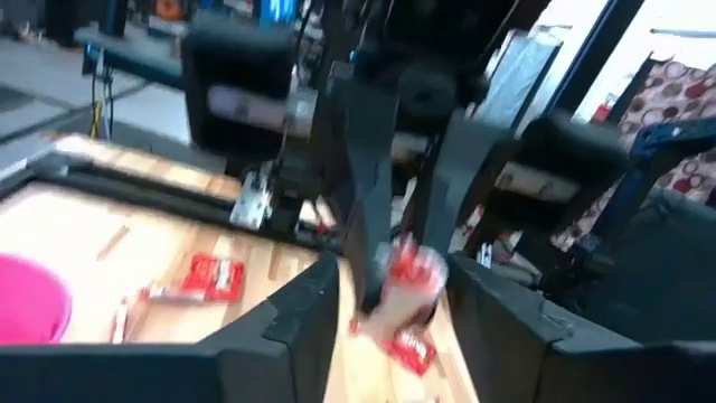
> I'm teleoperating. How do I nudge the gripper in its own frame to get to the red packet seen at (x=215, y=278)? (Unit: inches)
8.3 to the left / 8.2 down / 13.2 forward
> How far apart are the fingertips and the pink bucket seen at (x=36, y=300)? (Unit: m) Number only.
0.324
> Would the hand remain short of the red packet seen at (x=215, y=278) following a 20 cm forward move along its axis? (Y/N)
Y
